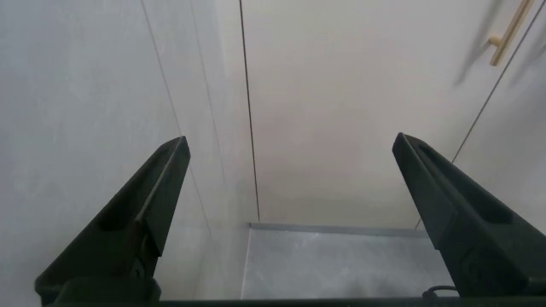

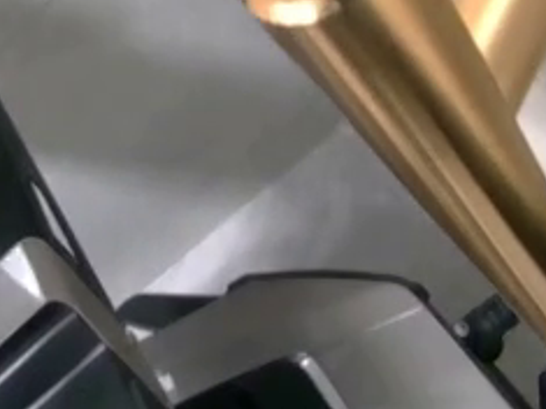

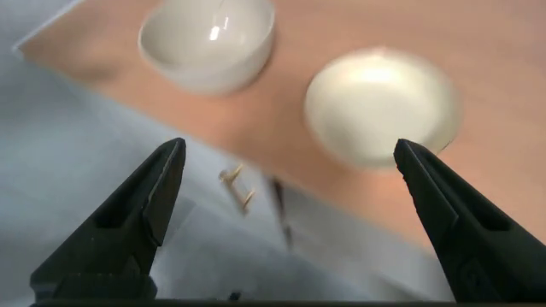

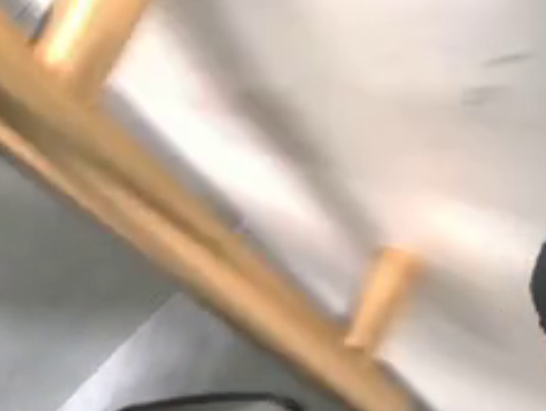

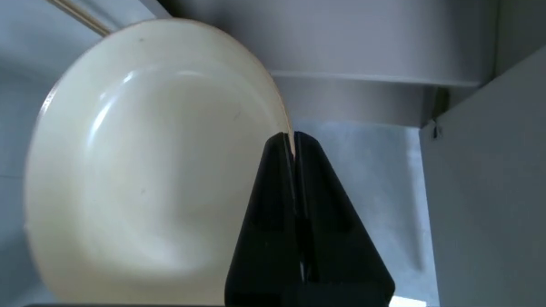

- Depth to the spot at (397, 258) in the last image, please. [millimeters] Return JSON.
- {"estimate_mm": 835}
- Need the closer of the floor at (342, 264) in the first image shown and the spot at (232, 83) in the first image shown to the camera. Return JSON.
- {"estimate": "spot at (232, 83) in the first image shown"}
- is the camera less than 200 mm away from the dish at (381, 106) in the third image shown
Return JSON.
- {"estimate": false}
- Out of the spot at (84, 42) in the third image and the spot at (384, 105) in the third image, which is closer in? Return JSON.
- {"estimate": "spot at (384, 105) in the third image"}
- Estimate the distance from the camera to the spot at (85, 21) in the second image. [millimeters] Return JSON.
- {"estimate_mm": 723}
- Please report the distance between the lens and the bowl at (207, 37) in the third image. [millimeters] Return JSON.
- {"estimate_mm": 407}
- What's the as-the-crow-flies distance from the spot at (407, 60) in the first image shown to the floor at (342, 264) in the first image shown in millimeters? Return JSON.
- {"estimate_mm": 515}
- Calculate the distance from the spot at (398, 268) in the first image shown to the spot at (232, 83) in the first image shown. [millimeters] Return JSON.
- {"estimate_mm": 616}
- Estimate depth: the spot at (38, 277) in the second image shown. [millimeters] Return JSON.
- {"estimate_mm": 409}
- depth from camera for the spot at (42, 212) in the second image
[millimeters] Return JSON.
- {"estimate_mm": 458}
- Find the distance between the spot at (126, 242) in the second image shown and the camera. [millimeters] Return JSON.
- {"estimate_mm": 984}
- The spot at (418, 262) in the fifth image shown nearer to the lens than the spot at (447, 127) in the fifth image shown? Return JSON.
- {"estimate": false}
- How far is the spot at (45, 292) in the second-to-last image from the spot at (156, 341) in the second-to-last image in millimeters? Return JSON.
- {"estimate_mm": 169}
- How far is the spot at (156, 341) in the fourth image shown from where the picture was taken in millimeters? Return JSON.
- {"estimate_mm": 991}
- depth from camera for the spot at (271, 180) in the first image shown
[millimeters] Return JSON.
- {"estimate_mm": 706}
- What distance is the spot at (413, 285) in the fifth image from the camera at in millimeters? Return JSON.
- {"estimate_mm": 826}
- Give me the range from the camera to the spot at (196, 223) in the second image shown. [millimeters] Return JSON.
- {"estimate_mm": 1009}
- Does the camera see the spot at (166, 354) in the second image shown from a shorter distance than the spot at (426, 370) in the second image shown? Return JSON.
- {"estimate": false}
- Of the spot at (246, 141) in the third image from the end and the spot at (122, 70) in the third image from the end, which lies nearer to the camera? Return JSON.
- {"estimate": "spot at (246, 141) in the third image from the end"}
